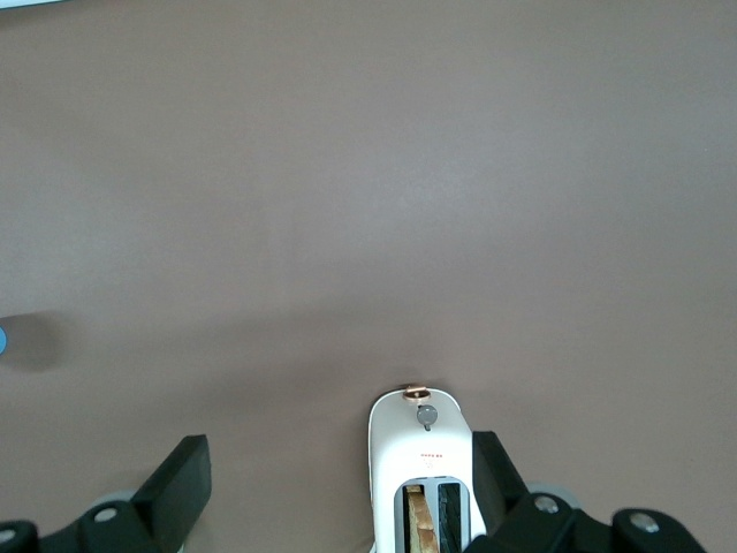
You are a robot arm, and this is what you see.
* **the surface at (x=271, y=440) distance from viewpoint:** 66.8 centimeters
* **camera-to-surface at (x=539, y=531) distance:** 9.5 centimeters
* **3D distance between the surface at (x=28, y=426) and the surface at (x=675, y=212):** 100.6 centimeters
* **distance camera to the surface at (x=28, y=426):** 66.8 centimeters
